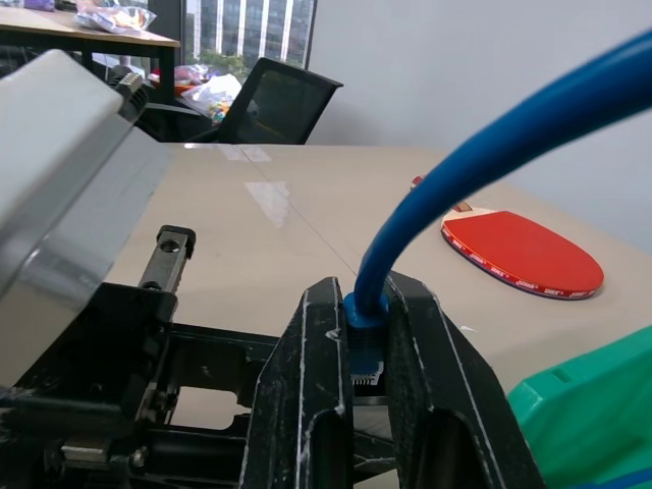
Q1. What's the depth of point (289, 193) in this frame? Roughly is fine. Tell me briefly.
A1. Around 47 centimetres.

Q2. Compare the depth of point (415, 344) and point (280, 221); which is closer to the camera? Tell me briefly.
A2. Closer: point (415, 344)

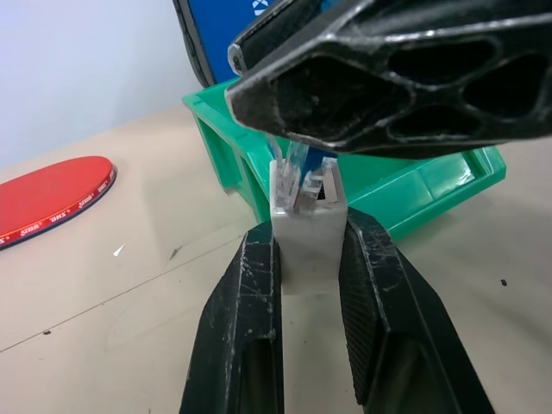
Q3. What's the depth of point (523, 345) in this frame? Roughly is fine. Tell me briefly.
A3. Around 12 centimetres.

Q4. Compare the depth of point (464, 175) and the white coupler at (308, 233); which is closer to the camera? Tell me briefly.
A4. Closer: the white coupler at (308, 233)

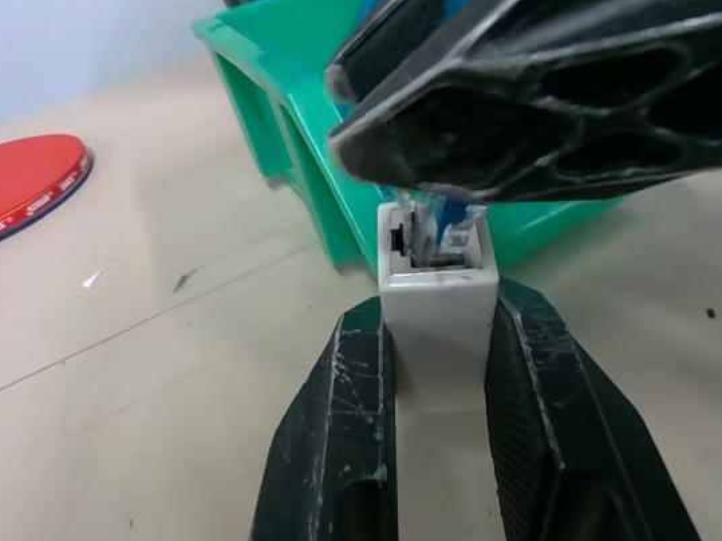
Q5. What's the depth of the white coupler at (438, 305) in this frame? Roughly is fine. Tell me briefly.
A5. Around 8 centimetres.

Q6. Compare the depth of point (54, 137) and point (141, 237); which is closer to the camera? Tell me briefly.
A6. Closer: point (141, 237)

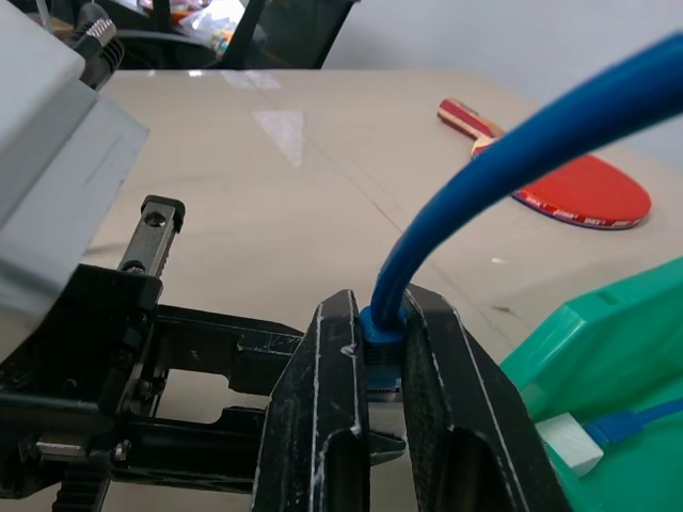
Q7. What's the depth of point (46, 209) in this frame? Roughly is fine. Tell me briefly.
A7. Around 7 centimetres.

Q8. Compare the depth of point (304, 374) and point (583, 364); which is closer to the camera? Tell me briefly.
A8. Closer: point (304, 374)

